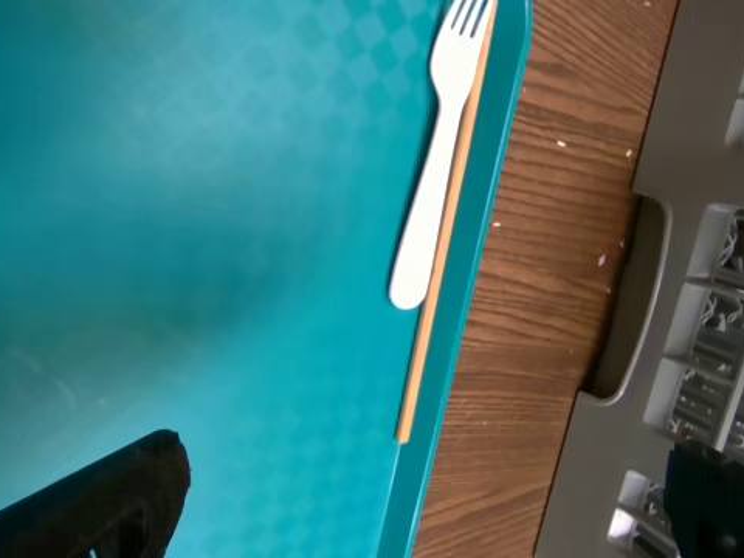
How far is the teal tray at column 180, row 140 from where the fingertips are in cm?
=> 15.9 cm.
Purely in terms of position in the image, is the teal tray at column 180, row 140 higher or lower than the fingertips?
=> Higher.
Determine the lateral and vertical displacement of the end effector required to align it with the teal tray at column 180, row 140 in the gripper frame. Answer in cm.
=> Left 9.3 cm and up 3.6 cm.
